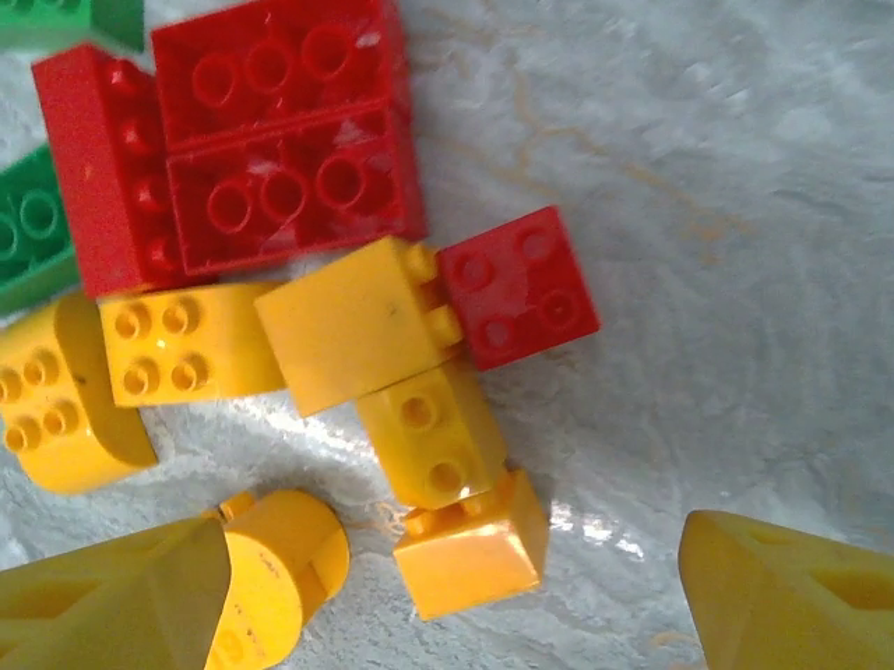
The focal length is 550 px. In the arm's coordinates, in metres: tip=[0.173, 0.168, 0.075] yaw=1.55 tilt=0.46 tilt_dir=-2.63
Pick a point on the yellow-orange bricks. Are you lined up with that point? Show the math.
Yellow-orange bricks: pixel (370, 342)
Going straight down, the gripper lands at: (490, 480)
Offset right in the image: about -0.026 m
Offset up in the image: about 0.032 m
Image right, in the arm's axes = (cos(yaw), sin(yaw)) = (cos(1.55), sin(1.55)) = (0.021, 1.000)
Image up, in the arm's axes = (-sin(yaw), cos(yaw)) = (-1.000, 0.021)
Move = offset right * image right + offset up * image up = -0.026 * (0.021, 1.000) + 0.032 * (-1.000, 0.021) = (-0.033, -0.025) m
New position = tip + move = (0.173, 0.168) + (-0.033, -0.025) = (0.140, 0.143) m
Distance to move = sqrt((-0.033)^2 + (-0.025)^2) = 0.041 m
Lined up (within 0.02 m)? 0.041 >= 0.02, so no
